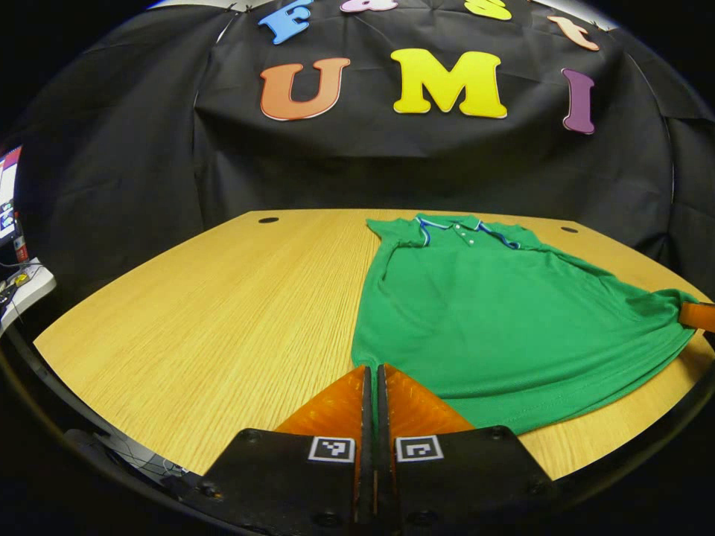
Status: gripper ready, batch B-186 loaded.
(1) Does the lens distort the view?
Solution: Yes, the wide-angle lens visibly curves the edges of the scene.
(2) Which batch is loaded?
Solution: The loaded batch is B-186.
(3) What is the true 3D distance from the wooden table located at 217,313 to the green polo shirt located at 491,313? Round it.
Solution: approx 29 cm
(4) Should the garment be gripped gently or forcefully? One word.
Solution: Gently
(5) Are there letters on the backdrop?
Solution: Yes, colourful ones.
